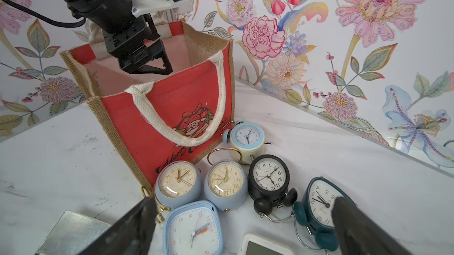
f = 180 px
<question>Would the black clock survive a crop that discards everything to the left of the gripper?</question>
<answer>yes</answer>
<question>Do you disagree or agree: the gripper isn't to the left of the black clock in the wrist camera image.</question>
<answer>disagree</answer>
